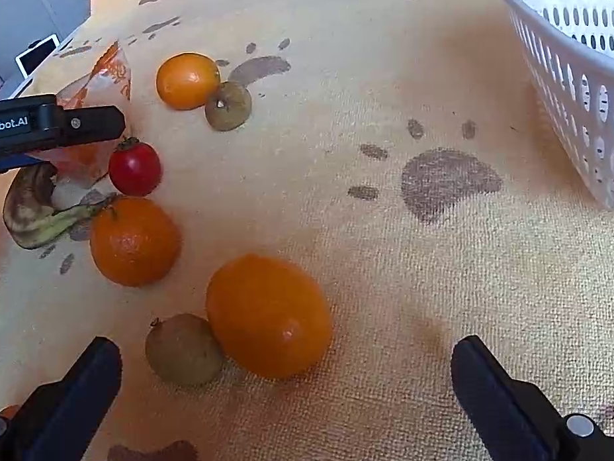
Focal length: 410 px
1. Lowering the maximum range of a depth filter until one of the tomato at <134, 167> or the orange at <266, 311> is dropped, which goes first?
the tomato
2. Starting at the orange at <266, 311> in the picture, which direction, right or left, leads horizontally to the tomato at <134, 167>?
left
3. After a left-right flip of the picture, where would the tomato at <134, 167> sit relative to the orange at <266, 311>: left or right?
right
